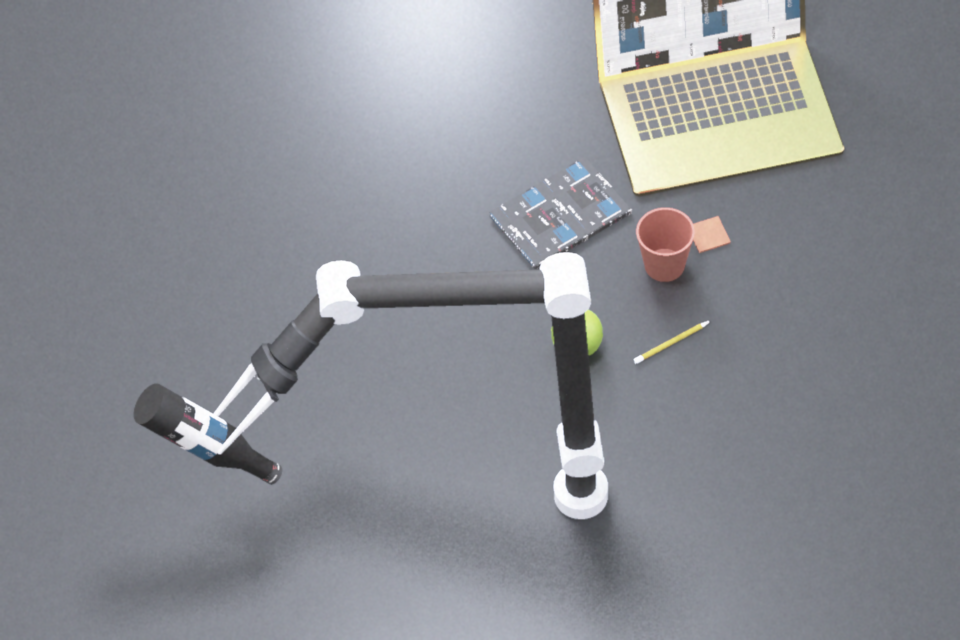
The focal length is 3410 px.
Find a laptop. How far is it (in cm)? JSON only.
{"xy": [710, 89], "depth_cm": 523.1}
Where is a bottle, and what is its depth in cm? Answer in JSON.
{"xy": [200, 433], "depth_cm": 456.3}
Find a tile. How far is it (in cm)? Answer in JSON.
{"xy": [709, 235], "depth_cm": 509.3}
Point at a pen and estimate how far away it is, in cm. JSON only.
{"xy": [670, 342], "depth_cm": 498.7}
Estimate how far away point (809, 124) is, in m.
5.190
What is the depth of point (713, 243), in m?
5.084
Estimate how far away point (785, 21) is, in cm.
524.5
